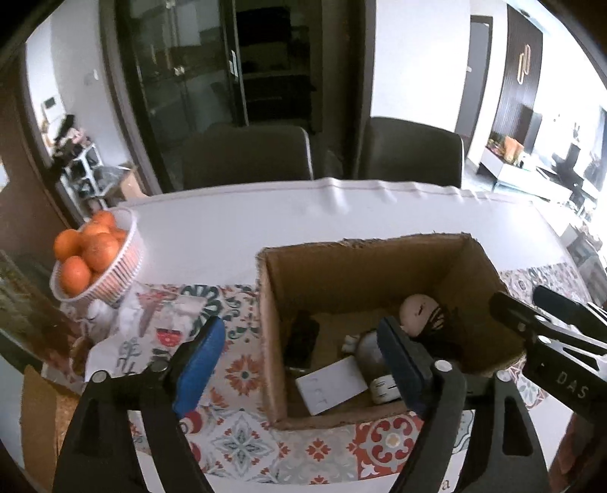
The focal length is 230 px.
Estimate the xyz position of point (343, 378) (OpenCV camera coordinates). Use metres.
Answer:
(0.049, 0.136, 0.237)

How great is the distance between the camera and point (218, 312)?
1.091ft

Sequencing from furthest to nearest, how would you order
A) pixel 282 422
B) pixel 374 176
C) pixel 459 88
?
pixel 459 88
pixel 374 176
pixel 282 422

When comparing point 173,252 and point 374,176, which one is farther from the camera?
point 374,176

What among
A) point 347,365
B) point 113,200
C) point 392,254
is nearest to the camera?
point 392,254

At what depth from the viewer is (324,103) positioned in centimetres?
125.5

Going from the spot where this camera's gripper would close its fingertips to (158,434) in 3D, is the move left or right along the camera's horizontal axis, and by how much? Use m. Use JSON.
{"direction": "left", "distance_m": 0.040}

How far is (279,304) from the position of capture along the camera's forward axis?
0.912ft

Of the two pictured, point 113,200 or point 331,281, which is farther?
point 113,200

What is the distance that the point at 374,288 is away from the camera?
0.884ft

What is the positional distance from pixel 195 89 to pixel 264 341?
1.509 meters

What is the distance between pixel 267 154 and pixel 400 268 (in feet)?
1.496

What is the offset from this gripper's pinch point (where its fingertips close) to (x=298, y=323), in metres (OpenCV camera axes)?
(-0.003, 0.049, 0.159)

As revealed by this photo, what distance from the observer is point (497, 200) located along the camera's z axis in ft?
1.681

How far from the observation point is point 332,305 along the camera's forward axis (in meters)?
0.293

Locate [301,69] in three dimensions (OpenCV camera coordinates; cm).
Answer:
(0.2, -231.6, 218.5)

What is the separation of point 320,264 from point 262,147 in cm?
44.5

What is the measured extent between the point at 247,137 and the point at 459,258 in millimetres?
541

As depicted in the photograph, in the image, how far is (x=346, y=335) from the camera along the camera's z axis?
290mm

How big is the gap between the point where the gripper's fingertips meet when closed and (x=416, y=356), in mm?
70

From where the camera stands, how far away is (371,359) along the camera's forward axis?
0.237m

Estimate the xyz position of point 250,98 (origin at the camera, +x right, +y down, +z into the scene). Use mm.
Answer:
(-641, -2056, 2437)

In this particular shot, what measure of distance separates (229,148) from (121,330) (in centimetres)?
50.2

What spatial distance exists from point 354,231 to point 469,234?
242 millimetres

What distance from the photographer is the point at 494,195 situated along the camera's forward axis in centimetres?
52.8

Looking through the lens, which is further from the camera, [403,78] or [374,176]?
[403,78]

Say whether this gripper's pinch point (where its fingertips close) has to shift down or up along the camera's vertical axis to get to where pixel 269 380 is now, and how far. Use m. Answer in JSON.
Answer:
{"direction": "down", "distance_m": 0.044}
